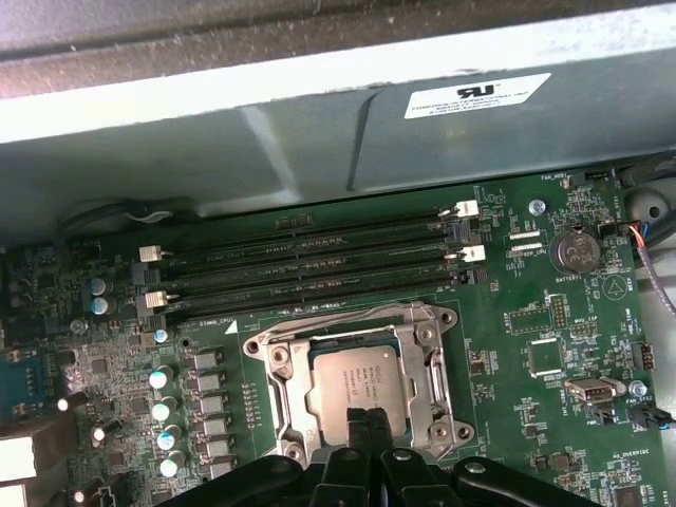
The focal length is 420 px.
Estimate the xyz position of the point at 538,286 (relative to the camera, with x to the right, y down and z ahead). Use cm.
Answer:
(9.8, 1.4, 20.3)

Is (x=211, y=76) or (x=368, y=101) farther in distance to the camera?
(x=368, y=101)

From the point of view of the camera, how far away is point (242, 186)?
0.167 m

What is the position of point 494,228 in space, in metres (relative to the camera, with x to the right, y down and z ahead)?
(0.076, -0.015, 0.204)

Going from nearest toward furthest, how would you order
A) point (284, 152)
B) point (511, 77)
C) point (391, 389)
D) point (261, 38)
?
point (261, 38), point (511, 77), point (284, 152), point (391, 389)

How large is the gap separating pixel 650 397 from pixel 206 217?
234 millimetres

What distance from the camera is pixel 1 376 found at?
0.617 ft

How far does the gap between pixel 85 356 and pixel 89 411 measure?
0.087 ft

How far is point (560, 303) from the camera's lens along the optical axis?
20.3 centimetres

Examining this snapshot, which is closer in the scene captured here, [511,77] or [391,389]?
[511,77]

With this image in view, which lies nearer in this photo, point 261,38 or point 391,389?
point 261,38

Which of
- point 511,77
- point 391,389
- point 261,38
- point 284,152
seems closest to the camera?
point 261,38

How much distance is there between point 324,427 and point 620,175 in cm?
18.8

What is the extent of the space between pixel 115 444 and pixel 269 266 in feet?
0.372

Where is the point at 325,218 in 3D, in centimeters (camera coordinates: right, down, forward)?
(-0.6, -2.0, 20.2)

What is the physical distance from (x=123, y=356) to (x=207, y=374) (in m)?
0.044

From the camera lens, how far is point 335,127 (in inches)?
4.13

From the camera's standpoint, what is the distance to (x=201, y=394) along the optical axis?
19.7cm

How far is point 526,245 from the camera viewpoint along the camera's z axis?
0.667ft

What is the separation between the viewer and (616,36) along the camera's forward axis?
0.180ft

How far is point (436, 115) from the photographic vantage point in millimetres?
105

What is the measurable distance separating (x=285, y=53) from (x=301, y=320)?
156 mm

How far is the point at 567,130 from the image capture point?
0.138 meters
